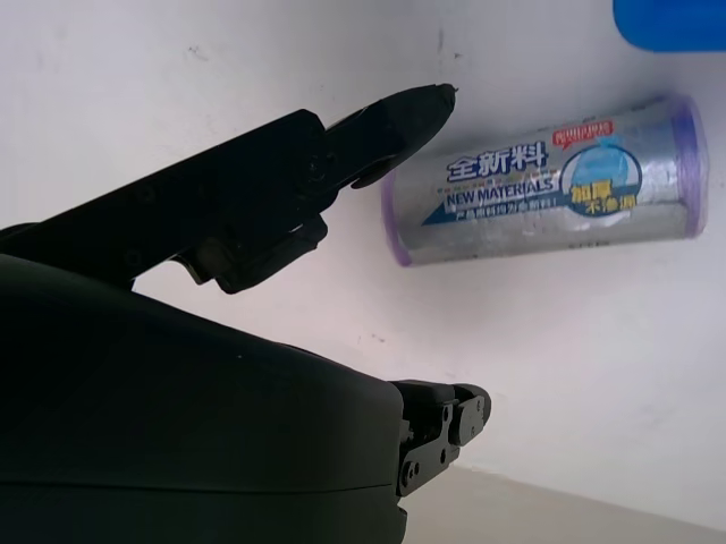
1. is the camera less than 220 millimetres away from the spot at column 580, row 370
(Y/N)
N
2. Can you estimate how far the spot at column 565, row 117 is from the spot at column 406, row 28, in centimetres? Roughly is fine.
I get 7 centimetres.
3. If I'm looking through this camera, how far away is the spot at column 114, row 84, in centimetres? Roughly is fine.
I'd estimate 24 centimetres.
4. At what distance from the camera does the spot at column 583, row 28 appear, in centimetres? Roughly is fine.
That's 15 centimetres.
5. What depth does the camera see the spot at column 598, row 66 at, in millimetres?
About 157 millimetres from the camera.
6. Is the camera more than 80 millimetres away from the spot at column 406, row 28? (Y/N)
Y
